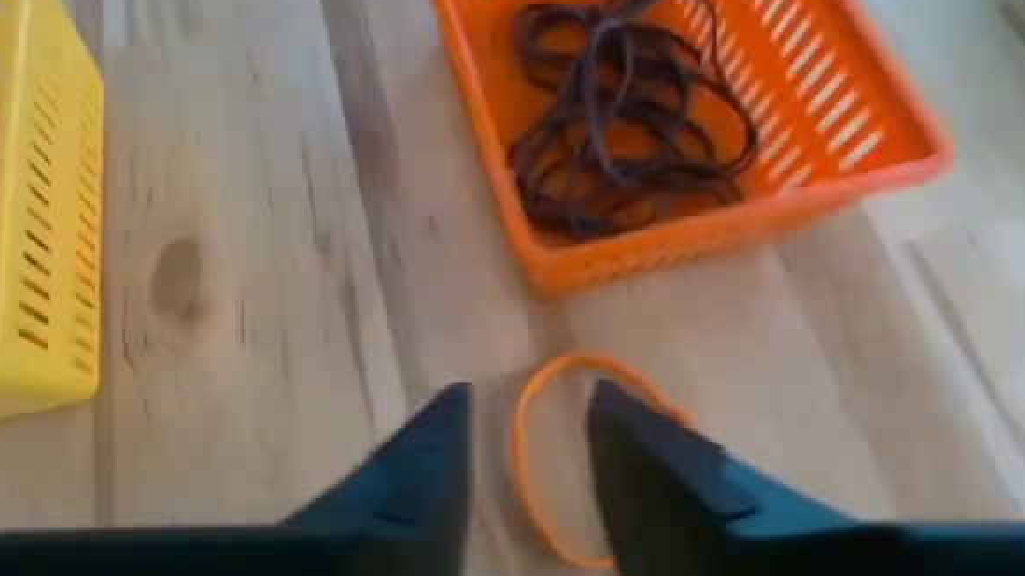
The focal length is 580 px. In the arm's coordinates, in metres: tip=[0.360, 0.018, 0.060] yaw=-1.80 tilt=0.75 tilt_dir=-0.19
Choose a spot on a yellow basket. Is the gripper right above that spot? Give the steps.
Yellow basket: pixel (50, 244)
Spot straight below the gripper: (525, 455)
Offset right in the image: about -0.132 m
Offset up in the image: about 0.051 m
Image right, in the arm's axes = (cos(yaw), sin(yaw)) = (cos(-1.80), sin(-1.80)) = (-0.227, -0.974)
Image up, in the arm's axes = (-sin(yaw), cos(yaw)) = (0.974, -0.227)
Move = offset right * image right + offset up * image up = -0.132 * (-0.227, -0.974) + 0.051 * (0.974, -0.227) = (0.080, 0.117) m
Goal = tip + move = (0.360, 0.018) + (0.080, 0.117) = (0.440, 0.135) m
Length of the move = sqrt(0.080^2 + 0.117^2) = 0.142 m
Lined up (within 0.02 m)? 0.142 >= 0.02, so no
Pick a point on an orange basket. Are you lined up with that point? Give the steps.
Orange basket: pixel (854, 140)
Spot straight below the gripper: (525, 455)
Offset right in the image: about 0.093 m
Offset up in the image: about 0.082 m
Image right, in the arm's axes = (cos(yaw), sin(yaw)) = (cos(-1.80), sin(-1.80)) = (-0.227, -0.974)
Image up, in the arm's axes = (-sin(yaw), cos(yaw)) = (0.974, -0.227)
Move = offset right * image right + offset up * image up = 0.093 * (-0.227, -0.974) + 0.082 * (0.974, -0.227) = (0.059, -0.109) m
Goal = tip + move = (0.360, 0.018) + (0.059, -0.109) = (0.419, -0.091) m
Length of the move = sqrt(0.059^2 + (-0.109)^2) = 0.124 m
Lined up (within 0.02 m)? 0.124 >= 0.02, so no
